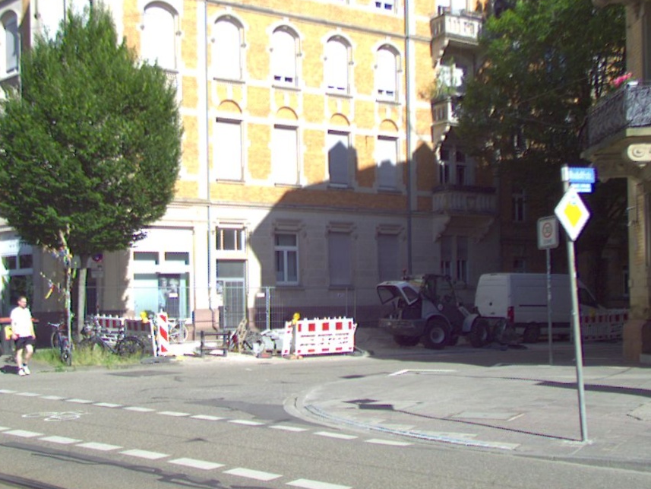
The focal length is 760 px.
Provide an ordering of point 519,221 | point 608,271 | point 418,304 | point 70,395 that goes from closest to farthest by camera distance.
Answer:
point 70,395, point 418,304, point 519,221, point 608,271

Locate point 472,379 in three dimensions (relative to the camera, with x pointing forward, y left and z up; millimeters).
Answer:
(13866, -2567, -2357)

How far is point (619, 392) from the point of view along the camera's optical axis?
37.8 ft

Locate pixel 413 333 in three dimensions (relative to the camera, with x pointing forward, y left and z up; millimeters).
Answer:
(25221, -2802, -2826)

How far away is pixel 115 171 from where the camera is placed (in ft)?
63.7

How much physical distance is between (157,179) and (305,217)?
37.3 ft

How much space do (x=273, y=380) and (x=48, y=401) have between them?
5.18 metres

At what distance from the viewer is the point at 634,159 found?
15673 mm

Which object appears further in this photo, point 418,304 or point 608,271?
point 608,271

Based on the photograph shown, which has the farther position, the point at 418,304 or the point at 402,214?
the point at 402,214

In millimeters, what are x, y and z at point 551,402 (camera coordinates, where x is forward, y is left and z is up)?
(10748, -3032, -2105)

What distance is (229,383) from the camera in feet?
47.5

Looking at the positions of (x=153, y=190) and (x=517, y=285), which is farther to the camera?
(x=517, y=285)

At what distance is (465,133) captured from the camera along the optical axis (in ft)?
105

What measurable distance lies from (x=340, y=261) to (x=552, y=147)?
9.68m

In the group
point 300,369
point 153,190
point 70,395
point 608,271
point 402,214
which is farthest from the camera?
point 608,271

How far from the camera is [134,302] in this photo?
2407 cm

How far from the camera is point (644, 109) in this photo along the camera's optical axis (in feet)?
51.1

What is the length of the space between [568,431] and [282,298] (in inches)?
859

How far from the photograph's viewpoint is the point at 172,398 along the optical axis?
11.9 meters

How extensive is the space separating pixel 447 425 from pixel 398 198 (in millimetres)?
24835

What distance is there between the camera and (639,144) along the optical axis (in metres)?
15.5

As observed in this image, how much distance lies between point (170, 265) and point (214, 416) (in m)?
18.0
